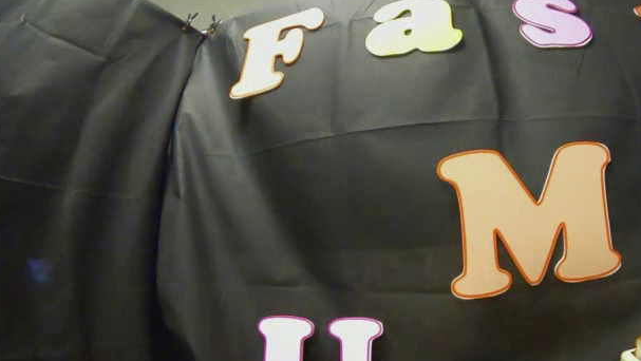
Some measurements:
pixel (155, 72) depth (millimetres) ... 992
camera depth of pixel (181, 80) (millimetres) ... 1071
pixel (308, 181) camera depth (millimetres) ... 748
